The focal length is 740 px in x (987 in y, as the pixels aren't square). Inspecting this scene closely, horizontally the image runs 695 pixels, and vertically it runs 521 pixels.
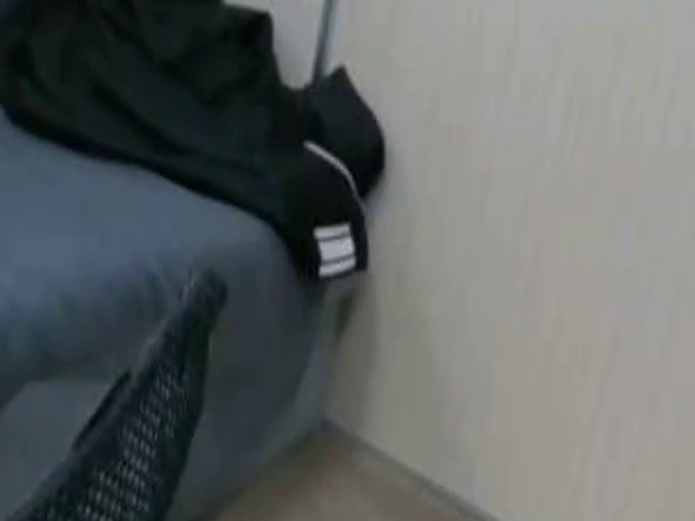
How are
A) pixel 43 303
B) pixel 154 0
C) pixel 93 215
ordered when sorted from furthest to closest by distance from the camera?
pixel 154 0 > pixel 93 215 > pixel 43 303

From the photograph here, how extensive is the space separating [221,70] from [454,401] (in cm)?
46.3

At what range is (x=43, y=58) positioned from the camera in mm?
1027

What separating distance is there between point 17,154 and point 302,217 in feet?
0.974

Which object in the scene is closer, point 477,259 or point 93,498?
point 93,498

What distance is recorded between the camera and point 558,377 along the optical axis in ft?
3.194

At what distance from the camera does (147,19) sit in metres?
1.078

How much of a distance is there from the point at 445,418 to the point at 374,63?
0.396 m

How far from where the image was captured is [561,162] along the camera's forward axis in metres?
0.953

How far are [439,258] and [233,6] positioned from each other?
1.313 feet

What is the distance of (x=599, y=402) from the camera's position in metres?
0.943

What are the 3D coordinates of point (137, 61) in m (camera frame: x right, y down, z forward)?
(-0.257, -0.186, 1.023)

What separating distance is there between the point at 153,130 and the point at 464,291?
0.425 metres

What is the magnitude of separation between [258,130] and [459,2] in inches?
11.64

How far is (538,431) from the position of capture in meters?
0.994

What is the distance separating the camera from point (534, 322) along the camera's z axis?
3.241ft

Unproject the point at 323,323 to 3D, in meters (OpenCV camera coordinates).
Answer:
(-0.028, 0.067, 1.046)

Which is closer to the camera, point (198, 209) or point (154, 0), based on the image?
point (198, 209)

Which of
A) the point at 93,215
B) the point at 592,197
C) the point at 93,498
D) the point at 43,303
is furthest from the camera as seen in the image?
the point at 592,197

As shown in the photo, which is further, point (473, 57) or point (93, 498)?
point (473, 57)

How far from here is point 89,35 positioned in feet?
3.448

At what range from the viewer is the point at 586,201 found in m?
0.939

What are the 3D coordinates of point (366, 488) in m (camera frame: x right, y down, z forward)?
(0.029, 0.243, 1.060)
